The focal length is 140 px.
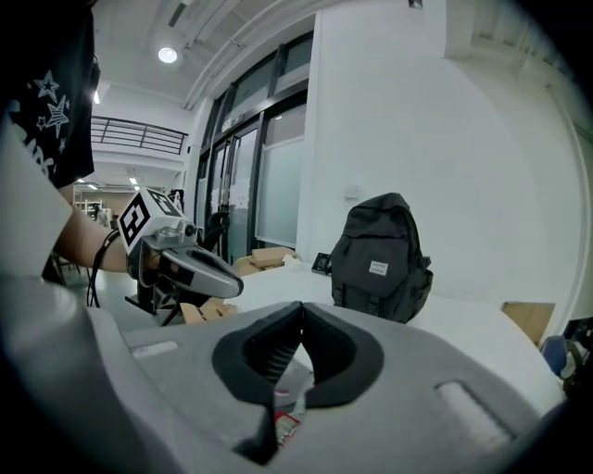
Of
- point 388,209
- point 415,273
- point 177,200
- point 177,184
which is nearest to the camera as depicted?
point 415,273

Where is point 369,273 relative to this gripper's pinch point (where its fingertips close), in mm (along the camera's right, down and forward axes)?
(192, 49, 230)

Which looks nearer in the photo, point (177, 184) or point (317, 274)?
point (317, 274)

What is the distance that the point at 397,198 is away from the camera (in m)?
0.346

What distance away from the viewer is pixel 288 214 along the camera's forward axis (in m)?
1.387

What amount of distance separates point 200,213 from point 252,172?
1987mm

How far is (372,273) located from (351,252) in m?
0.092

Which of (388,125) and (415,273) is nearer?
(415,273)

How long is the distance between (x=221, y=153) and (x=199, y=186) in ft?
3.715

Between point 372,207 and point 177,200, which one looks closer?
point 372,207

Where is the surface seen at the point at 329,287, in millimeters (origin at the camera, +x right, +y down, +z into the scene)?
(136, 231, 583)

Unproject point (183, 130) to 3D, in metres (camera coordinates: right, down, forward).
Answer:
(-3.211, -2.916, 2.731)

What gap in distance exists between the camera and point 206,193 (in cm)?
230.0

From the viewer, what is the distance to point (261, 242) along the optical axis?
1.674 m

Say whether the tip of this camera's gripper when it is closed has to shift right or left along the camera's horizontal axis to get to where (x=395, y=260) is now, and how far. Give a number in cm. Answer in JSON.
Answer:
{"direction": "right", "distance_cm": 24.0}

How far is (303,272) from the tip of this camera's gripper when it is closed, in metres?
0.650

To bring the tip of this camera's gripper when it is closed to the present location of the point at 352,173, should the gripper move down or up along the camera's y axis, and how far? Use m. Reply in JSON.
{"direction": "up", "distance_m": 0.405}

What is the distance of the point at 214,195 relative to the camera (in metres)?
2.239

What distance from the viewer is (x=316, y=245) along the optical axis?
2.940 ft

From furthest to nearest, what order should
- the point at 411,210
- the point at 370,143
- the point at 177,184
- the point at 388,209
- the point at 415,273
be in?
the point at 177,184
the point at 370,143
the point at 411,210
the point at 388,209
the point at 415,273

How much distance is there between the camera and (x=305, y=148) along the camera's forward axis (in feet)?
2.884

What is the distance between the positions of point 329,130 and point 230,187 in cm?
167.9

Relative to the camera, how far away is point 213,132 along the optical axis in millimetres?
2255

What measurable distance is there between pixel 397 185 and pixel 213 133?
333.3 centimetres

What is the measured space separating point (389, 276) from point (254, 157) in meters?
1.749

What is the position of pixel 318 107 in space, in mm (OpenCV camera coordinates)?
(145, -921, 807)

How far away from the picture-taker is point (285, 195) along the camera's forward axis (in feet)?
4.581
